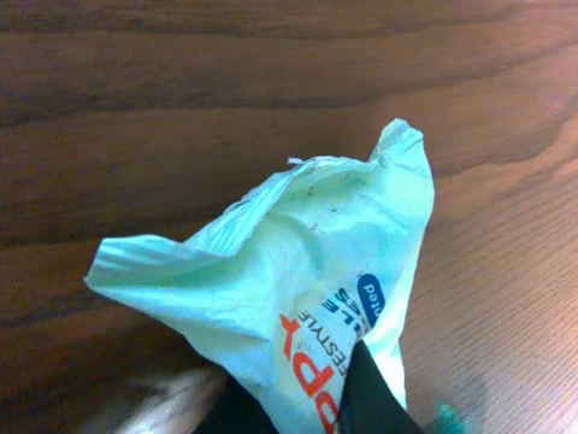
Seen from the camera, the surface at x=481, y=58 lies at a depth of 14.0 centimeters.
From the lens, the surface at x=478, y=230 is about 15.5 centimeters away.
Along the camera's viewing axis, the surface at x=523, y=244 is 17.6 centimeters out.
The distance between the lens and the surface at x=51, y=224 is 7.8 centimeters.
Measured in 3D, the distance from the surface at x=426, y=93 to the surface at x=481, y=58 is 3.2 centimeters.
